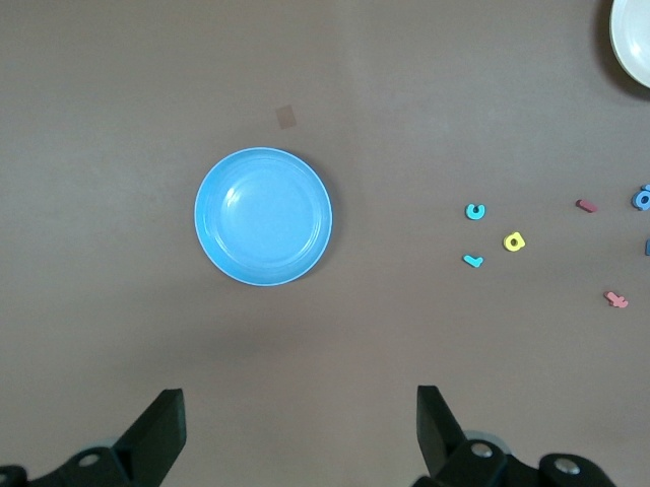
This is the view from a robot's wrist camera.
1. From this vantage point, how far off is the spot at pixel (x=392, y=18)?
~0.530m
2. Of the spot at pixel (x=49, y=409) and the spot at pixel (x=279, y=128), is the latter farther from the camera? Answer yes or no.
no
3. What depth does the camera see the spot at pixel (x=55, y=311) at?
~0.624m
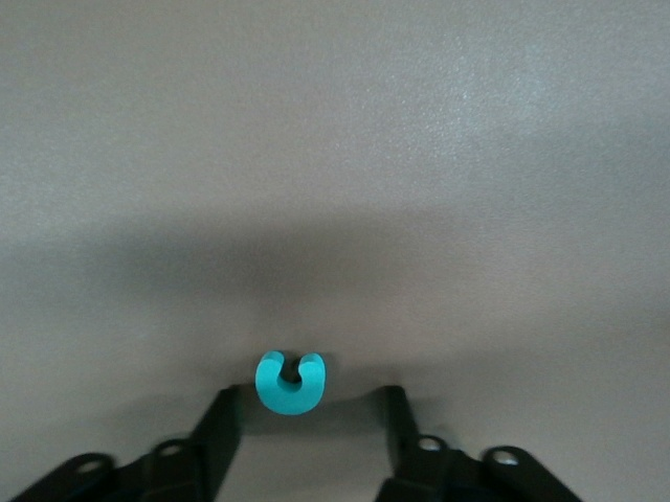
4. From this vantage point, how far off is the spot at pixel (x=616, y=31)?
~0.126m
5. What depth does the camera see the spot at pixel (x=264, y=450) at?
~0.156m
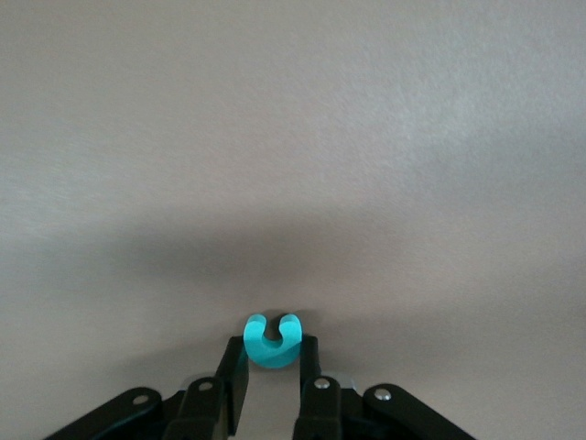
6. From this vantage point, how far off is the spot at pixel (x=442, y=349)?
~0.158m
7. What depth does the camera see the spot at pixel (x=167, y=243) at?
~0.156m
